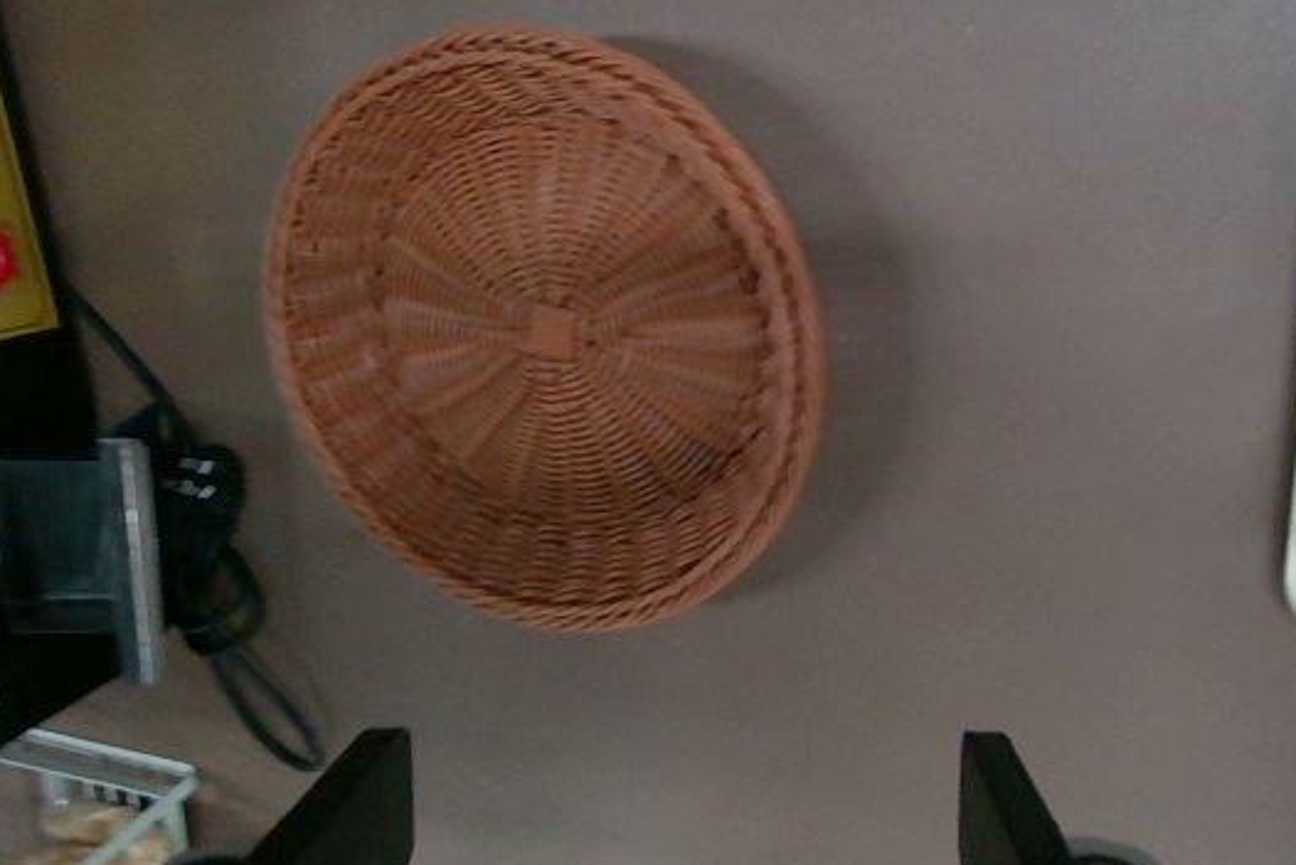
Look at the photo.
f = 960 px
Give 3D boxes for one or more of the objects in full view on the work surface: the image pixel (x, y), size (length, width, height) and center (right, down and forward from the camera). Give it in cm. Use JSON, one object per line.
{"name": "brown wicker basket", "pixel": [538, 319], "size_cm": [28.1, 27.8, 5.9], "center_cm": [-4.8, -4.8, 48.5]}

